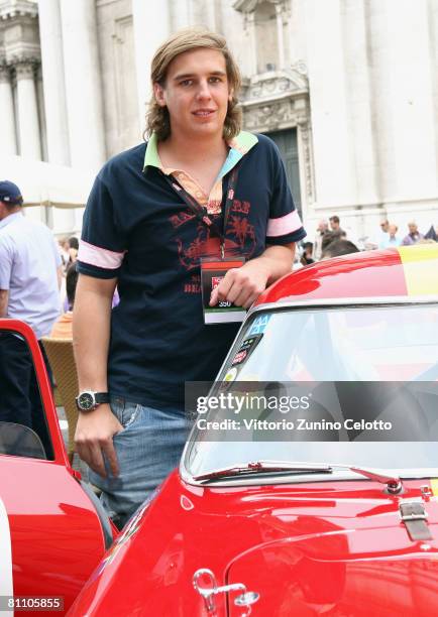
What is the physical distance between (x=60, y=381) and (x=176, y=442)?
3648 mm

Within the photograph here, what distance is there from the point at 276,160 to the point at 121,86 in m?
24.9

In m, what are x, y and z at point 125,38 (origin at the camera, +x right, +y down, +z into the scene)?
(-2.70, -7.81, 27.45)

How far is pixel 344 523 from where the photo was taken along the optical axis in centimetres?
212

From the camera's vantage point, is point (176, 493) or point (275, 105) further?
point (275, 105)

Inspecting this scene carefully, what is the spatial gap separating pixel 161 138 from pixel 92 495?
1278 mm

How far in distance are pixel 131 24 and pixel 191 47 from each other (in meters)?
25.3

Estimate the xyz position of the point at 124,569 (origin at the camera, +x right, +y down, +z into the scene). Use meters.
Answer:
(-0.22, 0.62, 2.25)

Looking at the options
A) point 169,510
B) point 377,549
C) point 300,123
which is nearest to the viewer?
point 377,549

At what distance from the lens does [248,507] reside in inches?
89.9

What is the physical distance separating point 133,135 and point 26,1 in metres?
6.87

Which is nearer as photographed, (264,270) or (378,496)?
(378,496)

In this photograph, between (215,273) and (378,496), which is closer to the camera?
(378,496)

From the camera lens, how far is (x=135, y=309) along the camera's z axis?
326cm

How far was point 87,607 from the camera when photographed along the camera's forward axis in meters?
2.18

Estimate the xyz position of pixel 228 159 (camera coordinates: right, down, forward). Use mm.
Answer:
(33, -519, 3309)

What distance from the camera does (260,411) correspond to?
8.82ft

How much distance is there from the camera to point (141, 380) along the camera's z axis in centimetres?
323

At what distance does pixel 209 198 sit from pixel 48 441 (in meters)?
0.99

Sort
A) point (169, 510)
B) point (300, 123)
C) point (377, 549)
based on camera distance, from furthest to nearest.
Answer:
point (300, 123) > point (169, 510) > point (377, 549)

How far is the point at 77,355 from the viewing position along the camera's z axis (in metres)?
3.28

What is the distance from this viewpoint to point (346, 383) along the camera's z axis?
8.86 ft

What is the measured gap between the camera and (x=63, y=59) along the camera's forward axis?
2791 centimetres
